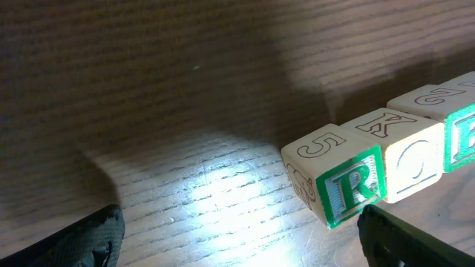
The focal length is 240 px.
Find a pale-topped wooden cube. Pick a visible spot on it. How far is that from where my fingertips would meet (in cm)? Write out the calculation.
Where the fingertips would meet: pixel (236, 219), depth ≈ 9.5 cm
Pale-topped wooden cube: pixel (408, 134), depth ≈ 9.7 cm
Forward = object depth − fingertip depth = 9.7 − 9.5 = 0.2 cm
Right of the fingertips ≈ 6.9 cm
Down from the fingertips ≈ -3.3 cm
Total distance = √(forward² + right² + down²) = √(0.2² + 6.9² + (-3.3)²) = 7.7 cm
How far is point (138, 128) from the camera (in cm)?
9.4
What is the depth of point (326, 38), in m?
0.10
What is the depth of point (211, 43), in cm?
9.3
